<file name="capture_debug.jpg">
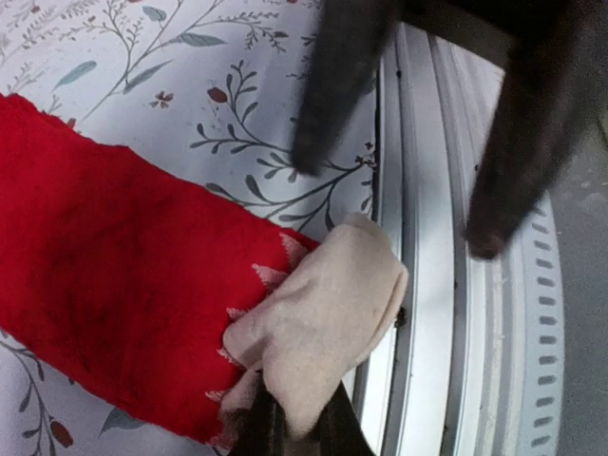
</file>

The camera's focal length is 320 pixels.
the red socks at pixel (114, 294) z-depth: 0.09 metres.
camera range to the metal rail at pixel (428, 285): 0.13 metres.
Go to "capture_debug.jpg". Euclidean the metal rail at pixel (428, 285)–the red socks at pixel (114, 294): 0.12 metres.
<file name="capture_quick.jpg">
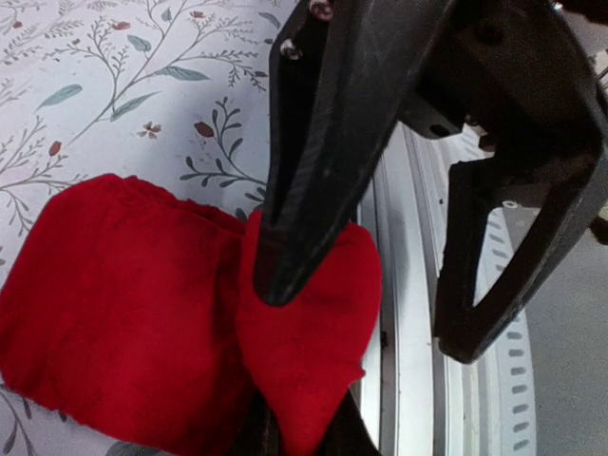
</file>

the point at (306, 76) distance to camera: 0.09 metres.
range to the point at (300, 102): 0.09 metres.
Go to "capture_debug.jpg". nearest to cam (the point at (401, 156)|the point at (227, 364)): The point at (227, 364).
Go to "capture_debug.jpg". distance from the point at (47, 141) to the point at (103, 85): 0.04 metres.
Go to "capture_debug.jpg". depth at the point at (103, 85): 0.13 metres.
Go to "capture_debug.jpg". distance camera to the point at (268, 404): 0.08 metres.
